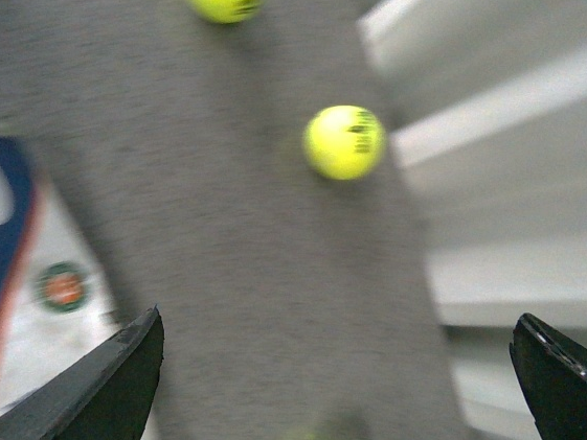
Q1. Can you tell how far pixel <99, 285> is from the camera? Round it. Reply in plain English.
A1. The camera is 10 in from pixel <99, 285>.

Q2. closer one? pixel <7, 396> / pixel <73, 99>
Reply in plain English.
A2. It looks like pixel <7, 396> is nearer.

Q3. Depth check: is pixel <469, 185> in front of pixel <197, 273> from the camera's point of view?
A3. No.

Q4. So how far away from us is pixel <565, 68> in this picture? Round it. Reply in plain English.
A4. Depth: 13 in.

